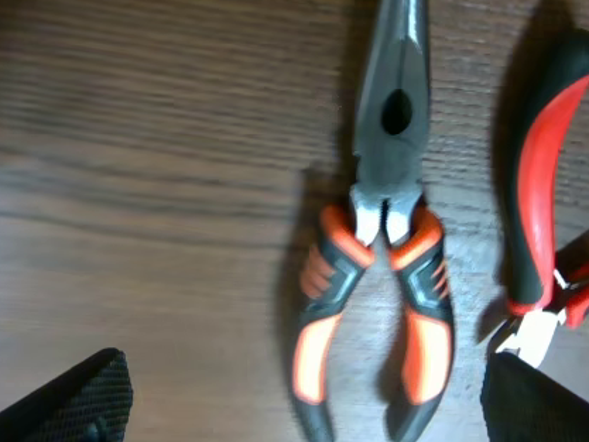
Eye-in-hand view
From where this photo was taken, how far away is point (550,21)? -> It's 112 millimetres away.
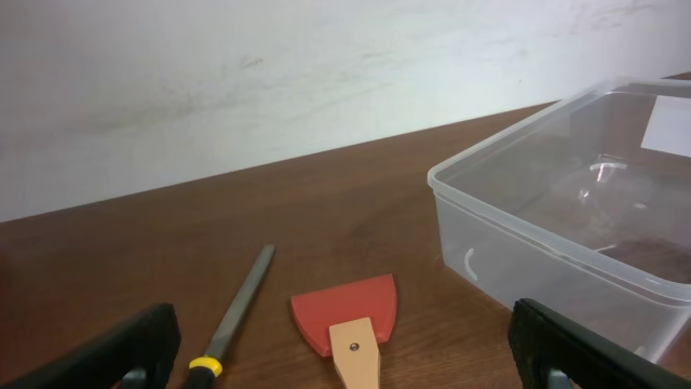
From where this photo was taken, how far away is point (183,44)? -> It's 519 millimetres away.
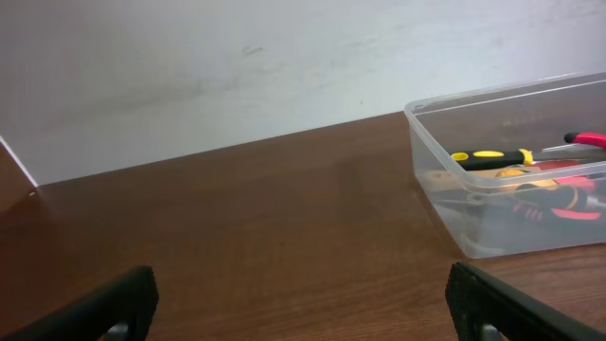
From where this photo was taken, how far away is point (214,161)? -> It's 586 millimetres away.
